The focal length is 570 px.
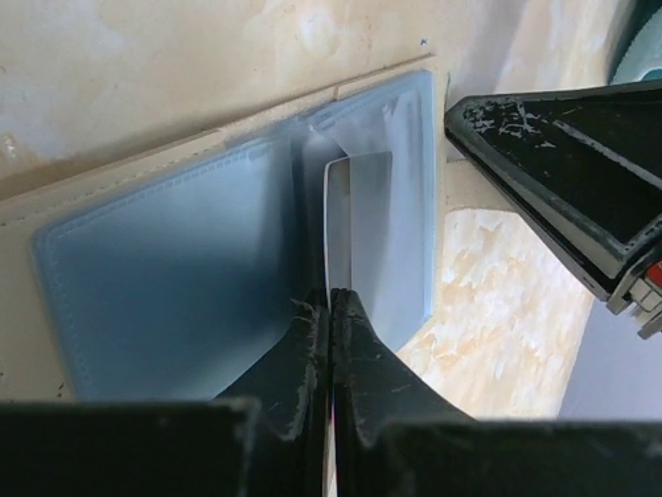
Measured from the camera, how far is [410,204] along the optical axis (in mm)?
194

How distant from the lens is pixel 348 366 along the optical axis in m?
0.091

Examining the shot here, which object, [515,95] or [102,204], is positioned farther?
[515,95]

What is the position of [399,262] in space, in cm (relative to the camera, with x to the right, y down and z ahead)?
(2.4, 0.5, 19.8)

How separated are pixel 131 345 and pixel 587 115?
150 mm

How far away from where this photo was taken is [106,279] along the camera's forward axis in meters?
0.111

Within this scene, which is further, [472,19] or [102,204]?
[472,19]

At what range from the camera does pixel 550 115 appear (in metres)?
0.183

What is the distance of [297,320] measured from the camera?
116 mm

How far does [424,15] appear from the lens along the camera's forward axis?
0.182m

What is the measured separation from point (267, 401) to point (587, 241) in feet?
0.397

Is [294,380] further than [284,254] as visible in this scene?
No

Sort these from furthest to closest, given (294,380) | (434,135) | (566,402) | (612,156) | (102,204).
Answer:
(566,402)
(434,135)
(612,156)
(102,204)
(294,380)

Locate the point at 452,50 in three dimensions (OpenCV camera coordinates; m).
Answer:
(0.043, -0.071, 0.201)

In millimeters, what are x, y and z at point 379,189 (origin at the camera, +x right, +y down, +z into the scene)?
(15, -18, 175)

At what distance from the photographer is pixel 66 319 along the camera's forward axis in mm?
107

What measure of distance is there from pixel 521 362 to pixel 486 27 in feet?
0.755

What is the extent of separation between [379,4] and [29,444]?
156 mm

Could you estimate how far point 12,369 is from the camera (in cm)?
10.3

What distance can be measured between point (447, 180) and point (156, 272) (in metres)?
0.135

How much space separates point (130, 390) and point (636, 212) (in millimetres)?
143

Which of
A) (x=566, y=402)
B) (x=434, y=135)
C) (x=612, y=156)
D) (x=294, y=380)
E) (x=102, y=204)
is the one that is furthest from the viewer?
(x=566, y=402)

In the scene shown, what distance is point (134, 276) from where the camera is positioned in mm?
116
